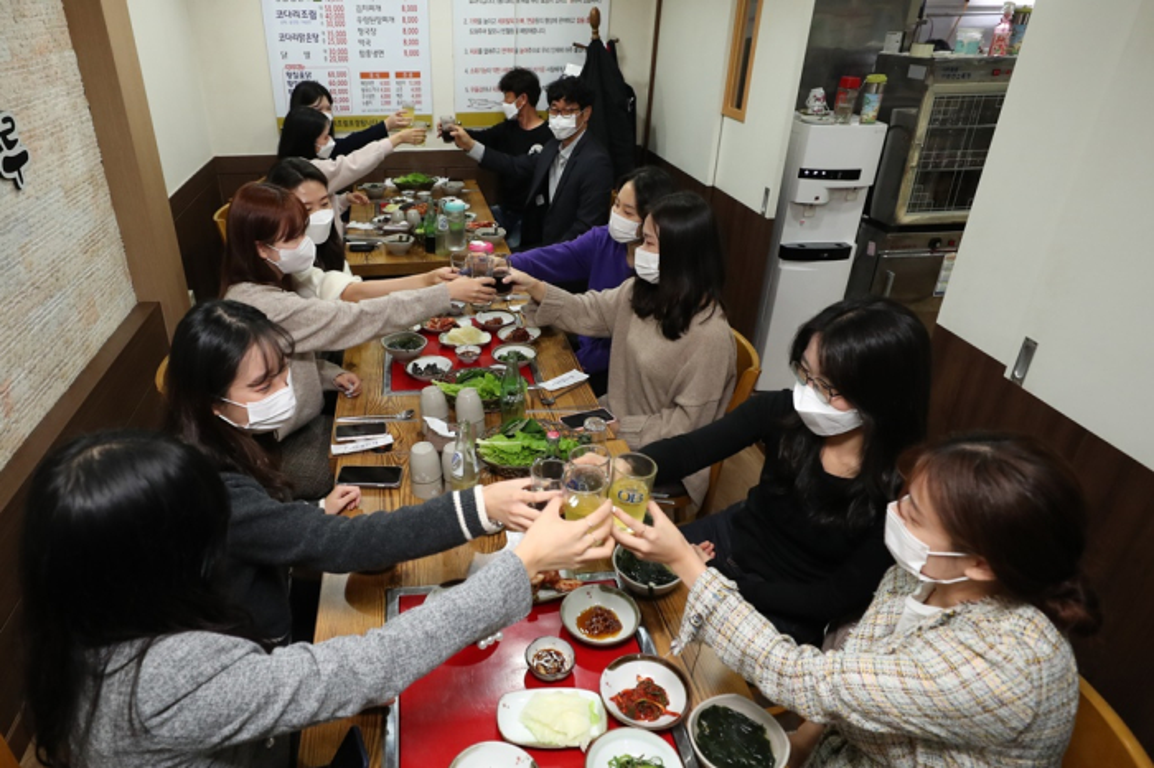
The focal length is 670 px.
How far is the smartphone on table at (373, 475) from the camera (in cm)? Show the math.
Opposite edges: (337, 477), (402, 477)
Real size ≈ 18.2 cm
Apparent size = 402 − 337 = 65 px
Depth = focal length × real size / apparent size = 670 × 18.2 / 65 = 187.6 cm
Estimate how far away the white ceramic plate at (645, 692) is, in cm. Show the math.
Opposite edges: (599, 692), (690, 692)
Real size ≈ 18.1 cm
Apparent size = 690 − 599 = 91 px
Depth = focal length × real size / apparent size = 670 × 18.1 / 91 = 133.3 cm
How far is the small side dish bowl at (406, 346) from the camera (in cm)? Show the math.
Opposite edges: (381, 343), (427, 343)
Real size ≈ 18.0 cm
Apparent size = 427 − 381 = 46 px
Depth = focal length × real size / apparent size = 670 × 18.0 / 46 = 262.2 cm
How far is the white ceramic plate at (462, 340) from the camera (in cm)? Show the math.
Opposite edges: (438, 339), (491, 339)
Real size ≈ 21.8 cm
Apparent size = 491 − 438 = 53 px
Depth = focal length × real size / apparent size = 670 × 21.8 / 53 = 275.6 cm
